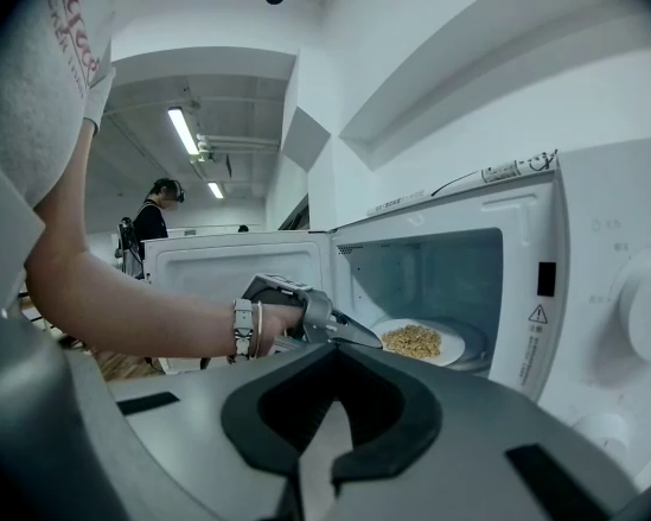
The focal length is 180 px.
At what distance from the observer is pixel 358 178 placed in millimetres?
735

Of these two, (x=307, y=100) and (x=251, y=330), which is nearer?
(x=251, y=330)

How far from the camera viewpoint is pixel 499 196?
0.297 ft

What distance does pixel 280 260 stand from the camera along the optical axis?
336 mm

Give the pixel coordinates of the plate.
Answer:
(381,329)

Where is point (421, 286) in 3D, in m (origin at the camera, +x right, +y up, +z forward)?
(0.271, -0.075, 0.462)

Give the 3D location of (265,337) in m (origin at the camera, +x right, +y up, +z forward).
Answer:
(-0.061, -0.076, 0.168)

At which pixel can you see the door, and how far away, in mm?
(240,269), 313 mm

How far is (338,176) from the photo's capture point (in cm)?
70.8

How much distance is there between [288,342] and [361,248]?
0.881ft

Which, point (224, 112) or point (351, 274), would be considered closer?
point (351, 274)

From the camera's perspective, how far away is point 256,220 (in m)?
5.487

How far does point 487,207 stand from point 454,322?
0.995 ft

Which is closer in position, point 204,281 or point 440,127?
point 204,281

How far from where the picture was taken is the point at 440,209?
0.464 ft

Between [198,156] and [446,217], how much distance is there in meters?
4.016

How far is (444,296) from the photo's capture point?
403 millimetres

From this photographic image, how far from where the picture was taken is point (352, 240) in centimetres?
30.0

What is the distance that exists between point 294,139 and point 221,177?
398.7 centimetres
